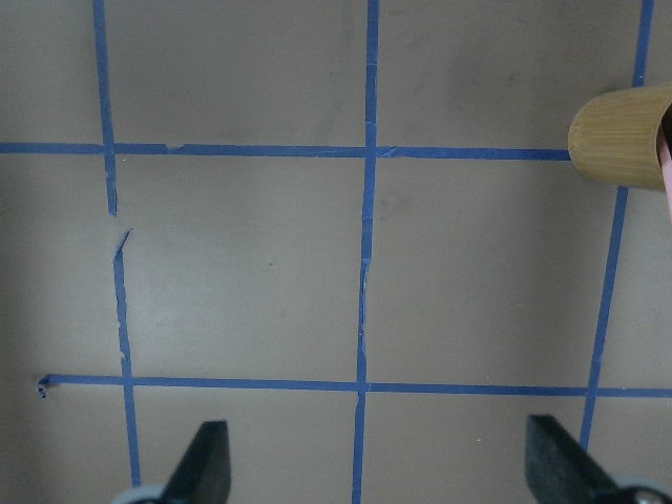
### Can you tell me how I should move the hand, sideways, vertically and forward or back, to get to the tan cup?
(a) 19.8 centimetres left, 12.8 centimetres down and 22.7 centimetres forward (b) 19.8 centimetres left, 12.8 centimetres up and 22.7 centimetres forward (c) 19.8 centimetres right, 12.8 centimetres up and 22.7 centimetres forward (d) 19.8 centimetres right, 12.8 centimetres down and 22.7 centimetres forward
(c) 19.8 centimetres right, 12.8 centimetres up and 22.7 centimetres forward

